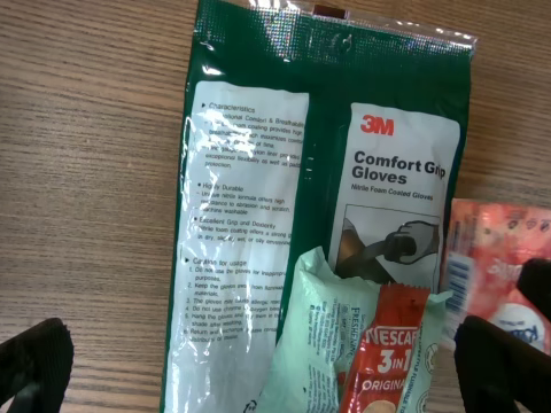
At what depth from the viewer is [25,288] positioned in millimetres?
166

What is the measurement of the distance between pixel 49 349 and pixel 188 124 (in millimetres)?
108

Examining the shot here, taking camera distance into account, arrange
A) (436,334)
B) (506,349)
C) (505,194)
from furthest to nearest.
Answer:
(505,194), (436,334), (506,349)

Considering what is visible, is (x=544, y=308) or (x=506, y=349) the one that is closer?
(x=506, y=349)

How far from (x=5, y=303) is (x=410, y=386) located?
18.0 cm

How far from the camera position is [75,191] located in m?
0.167

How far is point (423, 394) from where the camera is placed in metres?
0.153

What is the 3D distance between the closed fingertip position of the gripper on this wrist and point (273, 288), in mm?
76

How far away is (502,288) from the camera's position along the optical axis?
17.0cm

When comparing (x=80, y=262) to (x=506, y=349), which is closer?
(x=506, y=349)

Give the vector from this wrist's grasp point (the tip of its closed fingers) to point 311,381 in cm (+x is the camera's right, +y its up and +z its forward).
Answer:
(1.7, -3.3, 4.6)

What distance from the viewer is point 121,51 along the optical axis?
166 millimetres

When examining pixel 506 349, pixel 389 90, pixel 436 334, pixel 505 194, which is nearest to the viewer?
pixel 506 349

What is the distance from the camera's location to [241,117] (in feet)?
0.537

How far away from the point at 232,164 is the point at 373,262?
3.17 inches

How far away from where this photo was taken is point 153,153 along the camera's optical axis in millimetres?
171

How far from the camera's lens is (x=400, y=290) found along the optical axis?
0.140m

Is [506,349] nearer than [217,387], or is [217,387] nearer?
[506,349]

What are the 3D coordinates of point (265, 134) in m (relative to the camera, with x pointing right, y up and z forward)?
(-0.004, 0.032, 0.165)

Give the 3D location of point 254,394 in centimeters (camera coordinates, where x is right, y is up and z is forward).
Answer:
(-1.0, -8.8, 17.3)

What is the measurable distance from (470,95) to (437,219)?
67 millimetres

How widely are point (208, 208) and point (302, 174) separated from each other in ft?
0.147

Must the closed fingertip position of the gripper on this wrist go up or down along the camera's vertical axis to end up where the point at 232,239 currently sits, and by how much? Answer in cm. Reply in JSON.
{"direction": "up", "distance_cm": 2.0}

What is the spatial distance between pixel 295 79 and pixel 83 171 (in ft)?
0.345

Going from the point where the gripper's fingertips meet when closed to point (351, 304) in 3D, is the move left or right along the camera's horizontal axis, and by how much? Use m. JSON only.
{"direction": "right", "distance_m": 0.032}

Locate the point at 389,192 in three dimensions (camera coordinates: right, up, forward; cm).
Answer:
(5.3, 0.7, 17.5)

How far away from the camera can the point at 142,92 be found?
0.168 m
